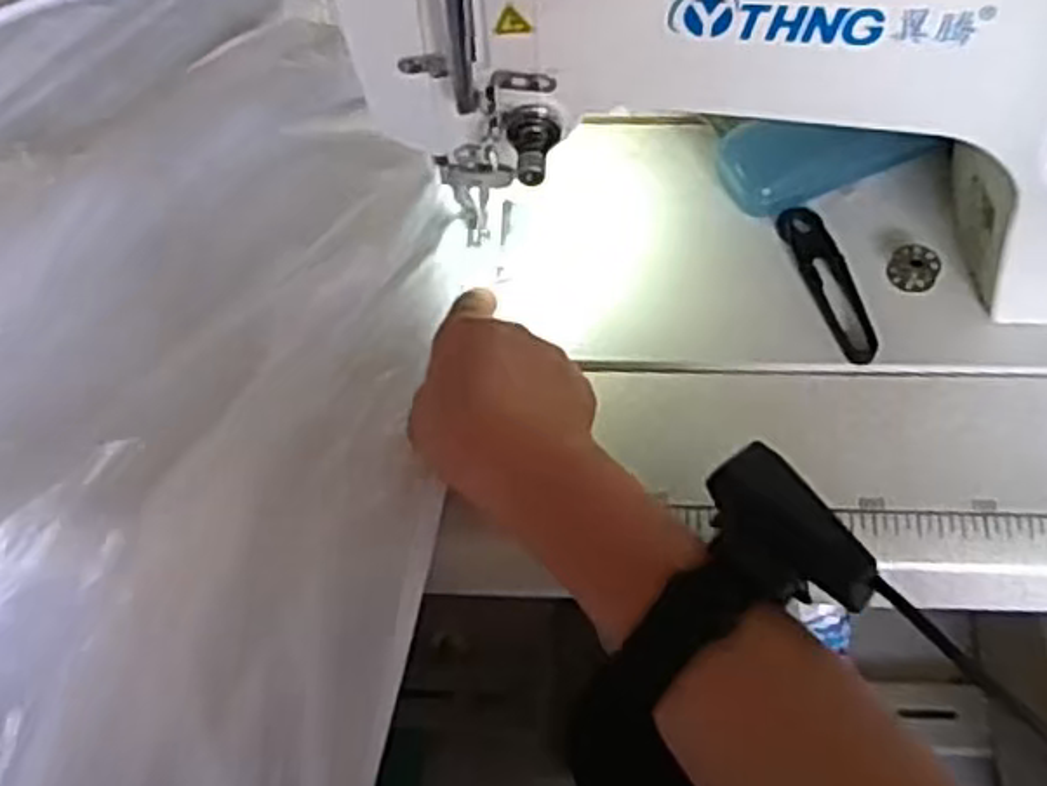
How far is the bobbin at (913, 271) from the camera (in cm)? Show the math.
Edge pixels: (885, 267), (942, 267)
Real size: about 3.0 cm
Size in pixels = 942 - 885 = 57 px
Focal length: about 1070 px
Depth = focal length * real size / size in pixels = 1070 * 3.0 / 57 = 56.3 cm
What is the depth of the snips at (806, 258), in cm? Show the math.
Edge pixels: (791, 208), (872, 361)
Real size: about 9.3 cm
Size in pixels = sqrt((872 - 791)^2 + (361 - 208)^2) = 173 px
Depth = focal length * real size / size in pixels = 1070 * 9.3 / 173 = 57.5 cm
